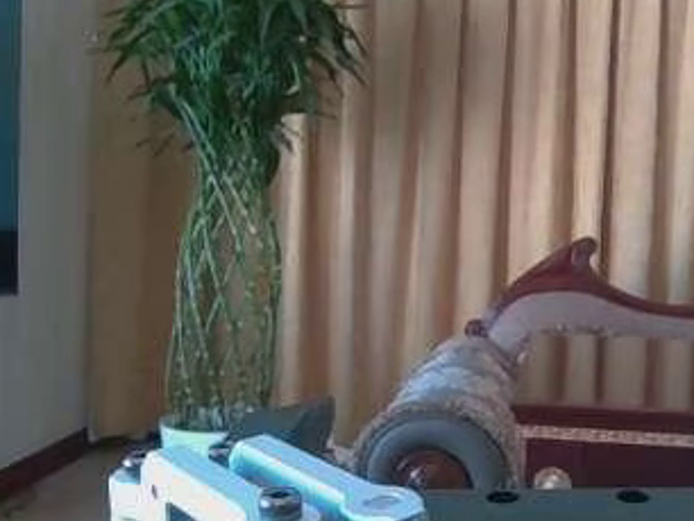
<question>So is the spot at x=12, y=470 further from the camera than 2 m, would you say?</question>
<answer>Yes.</answer>
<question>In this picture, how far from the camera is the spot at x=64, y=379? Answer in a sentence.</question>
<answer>The z-distance from the camera to the spot at x=64, y=379 is 3.37 m.</answer>
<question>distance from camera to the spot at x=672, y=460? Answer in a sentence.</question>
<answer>The spot at x=672, y=460 has a depth from the camera of 0.99 m.</answer>
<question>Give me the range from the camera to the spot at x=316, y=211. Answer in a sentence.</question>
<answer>The distance from the camera to the spot at x=316, y=211 comes out to 3.27 m.</answer>
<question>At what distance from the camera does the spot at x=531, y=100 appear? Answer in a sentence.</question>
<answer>The camera sees the spot at x=531, y=100 at a depth of 3.06 m.</answer>
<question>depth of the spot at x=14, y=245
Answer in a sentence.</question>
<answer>The distance between the lens and the spot at x=14, y=245 is 2.58 m.</answer>
